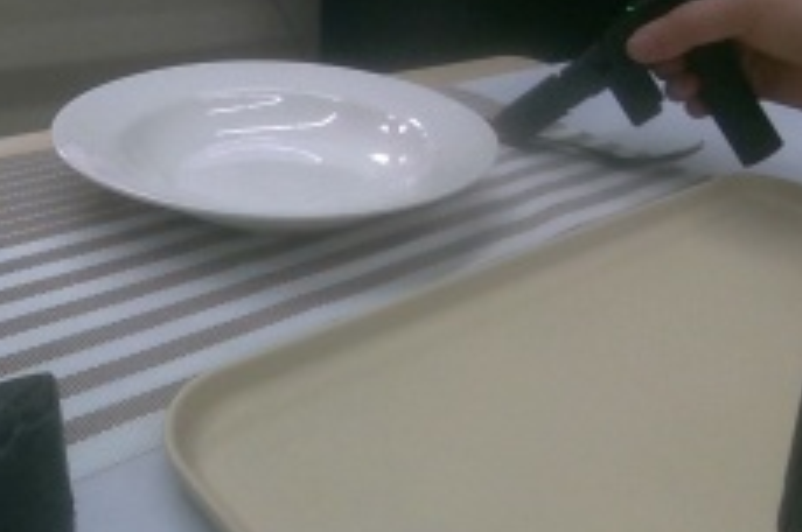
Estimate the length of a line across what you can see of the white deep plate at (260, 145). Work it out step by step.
Real span ≈ 20.2 cm
Edge pixels: (57, 147), (495, 147)
Span in pixels = 495 − 57 = 438 px
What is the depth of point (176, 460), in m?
0.206
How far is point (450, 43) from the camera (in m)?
1.373
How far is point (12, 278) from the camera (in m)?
0.303
